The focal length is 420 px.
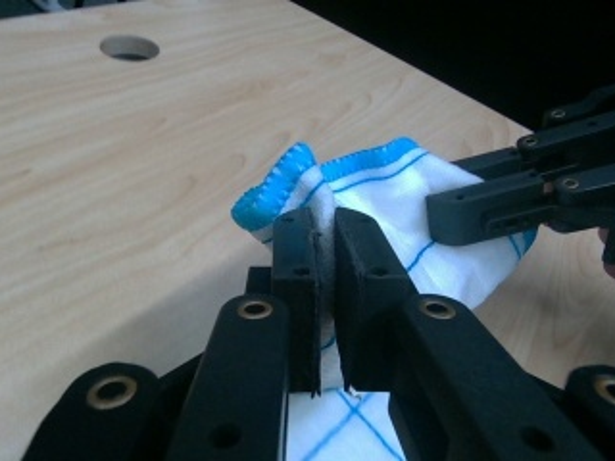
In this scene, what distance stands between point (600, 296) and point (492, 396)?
27.9 centimetres

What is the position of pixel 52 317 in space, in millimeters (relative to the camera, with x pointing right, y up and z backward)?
(-113, -39, -177)

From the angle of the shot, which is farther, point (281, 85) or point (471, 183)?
point (281, 85)

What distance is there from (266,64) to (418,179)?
0.281m

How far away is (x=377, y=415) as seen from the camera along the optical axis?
0.564ft

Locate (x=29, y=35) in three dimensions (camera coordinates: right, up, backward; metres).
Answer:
(-0.230, 0.162, -0.328)

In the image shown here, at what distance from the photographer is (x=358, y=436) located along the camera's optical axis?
0.166m

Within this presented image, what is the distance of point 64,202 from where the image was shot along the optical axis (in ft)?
0.727

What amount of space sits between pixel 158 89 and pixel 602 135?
28.6cm

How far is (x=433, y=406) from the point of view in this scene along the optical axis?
59 millimetres

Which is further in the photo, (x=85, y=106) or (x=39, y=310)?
(x=85, y=106)

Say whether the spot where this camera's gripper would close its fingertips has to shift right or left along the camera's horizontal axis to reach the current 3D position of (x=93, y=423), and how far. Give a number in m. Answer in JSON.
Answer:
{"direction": "left", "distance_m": 0.031}

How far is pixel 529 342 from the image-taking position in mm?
238

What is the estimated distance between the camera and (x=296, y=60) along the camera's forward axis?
0.408m

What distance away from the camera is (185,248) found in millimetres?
221

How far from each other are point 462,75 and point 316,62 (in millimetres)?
269

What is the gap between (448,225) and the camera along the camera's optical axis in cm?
15.7

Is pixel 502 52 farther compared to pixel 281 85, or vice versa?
pixel 502 52

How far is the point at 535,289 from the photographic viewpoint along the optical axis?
26.9cm

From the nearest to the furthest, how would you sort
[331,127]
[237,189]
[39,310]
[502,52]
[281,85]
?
[39,310] < [237,189] < [331,127] < [281,85] < [502,52]

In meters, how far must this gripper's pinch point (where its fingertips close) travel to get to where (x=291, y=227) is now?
0.025

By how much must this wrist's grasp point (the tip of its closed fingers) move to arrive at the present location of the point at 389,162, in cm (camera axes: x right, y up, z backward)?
(2.6, 3.1, -4.2)

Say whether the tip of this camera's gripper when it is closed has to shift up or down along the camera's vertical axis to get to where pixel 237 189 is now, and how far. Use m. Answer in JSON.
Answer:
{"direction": "up", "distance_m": 0.033}

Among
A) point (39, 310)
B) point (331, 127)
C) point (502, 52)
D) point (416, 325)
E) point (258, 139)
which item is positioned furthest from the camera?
point (502, 52)

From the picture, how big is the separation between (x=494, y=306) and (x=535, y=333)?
2.5 centimetres

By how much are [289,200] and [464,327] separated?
1.85 inches

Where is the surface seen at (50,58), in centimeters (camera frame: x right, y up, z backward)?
(-20.2, 13.6, -31.2)
